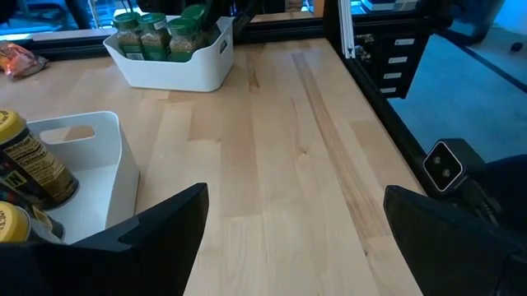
**Question:** Turning the image 90 degrees counterclockwise, in which half would the green-lidded spice jar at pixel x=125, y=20 land, bottom or top?
**Answer:** Bottom

**Question:** To slide the green-lidded spice jar toward the lid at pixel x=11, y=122, which way should I push it, left or right, from the camera's view?
**Answer:** Left

**Question:** In 'the green-lidded spice jar is ___ the camera than the lid', which phrase, closer to or farther from, would make the sentence wrong?
**Answer:** Closer to

**Question:** If this scene were split into depth-ordered layers for compositing, would the layer for the green-lidded spice jar sit below the layer for the lid?
**Answer:** Yes

**Question:** If this photo were printed and then turned round through a half circle, which side would the white tray at pixel x=95, y=156 be on, right or left?
**Answer:** Right

